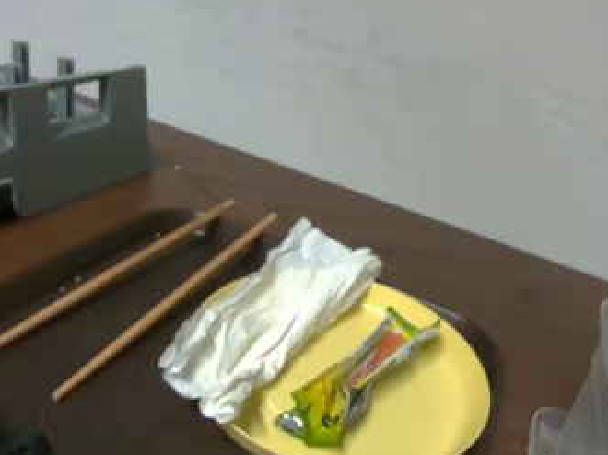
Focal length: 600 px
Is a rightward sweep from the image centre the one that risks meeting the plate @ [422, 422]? Yes
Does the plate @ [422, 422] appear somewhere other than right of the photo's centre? No
